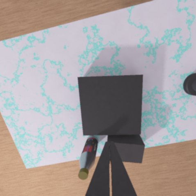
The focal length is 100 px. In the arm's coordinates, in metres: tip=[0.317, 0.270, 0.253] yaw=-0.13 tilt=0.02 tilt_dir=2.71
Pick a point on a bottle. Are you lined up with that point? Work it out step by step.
Bottle: at (88, 156)
Going straight down, the gripper lands at: (110, 106)
Gap right in the picture ~ -0.079 m
Gap up in the picture ~ -0.164 m
Picture right, in the arm's axes = (cos(yaw), sin(yaw)) = (cos(-0.13), sin(-0.13)) = (0.992, -0.130)
Picture up, in the arm's axes = (-sin(yaw), cos(yaw)) = (0.130, 0.992)
Move = gap right * picture right + gap up * picture up = -0.079 * (0.992, -0.130) + (-0.164) * (0.130, 0.992) = (-0.100, -0.152) m
Target = tip + move = (0.317, 0.270) + (-0.100, -0.152) = (0.217, 0.118) m
Distance to move = sqrt((-0.100)**2 + (-0.152)**2) = 0.182 m
Lined up (within 0.02 m)? 0.182 >= 0.02, so no
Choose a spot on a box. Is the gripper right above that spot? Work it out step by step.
Box: at (111, 104)
Going straight down, the gripper lands at: (110, 106)
Gap right in the picture ~ 0.004 m
Gap up in the picture ~ 0.006 m
Picture right, in the arm's axes = (cos(yaw), sin(yaw)) = (cos(-0.13), sin(-0.13)) = (0.992, -0.130)
Picture up, in the arm's axes = (-sin(yaw), cos(yaw)) = (0.130, 0.992)
Move = gap right * picture right + gap up * picture up = 0.004 * (0.992, -0.130) + 0.006 * (0.130, 0.992) = (0.005, 0.005) m
Target = tip + move = (0.317, 0.270) + (0.005, 0.005) = (0.322, 0.275) m
Distance to move = sqrt(0.005**2 + 0.005**2) = 0.007 m
Lined up (within 0.02 m)? 0.007 < 0.02, so yes
